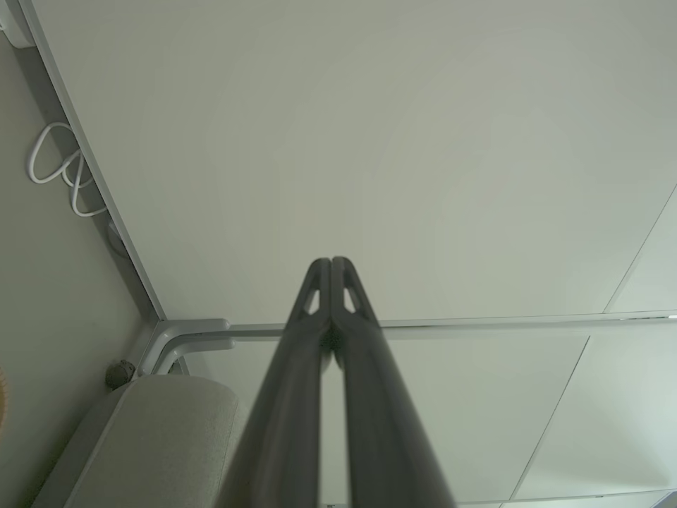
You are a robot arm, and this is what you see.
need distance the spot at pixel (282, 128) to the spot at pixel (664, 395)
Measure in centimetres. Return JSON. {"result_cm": 140.1}
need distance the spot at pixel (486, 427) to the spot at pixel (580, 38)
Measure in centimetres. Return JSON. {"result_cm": 115.3}
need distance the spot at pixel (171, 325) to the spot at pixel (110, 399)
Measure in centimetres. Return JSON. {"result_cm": 26.3}
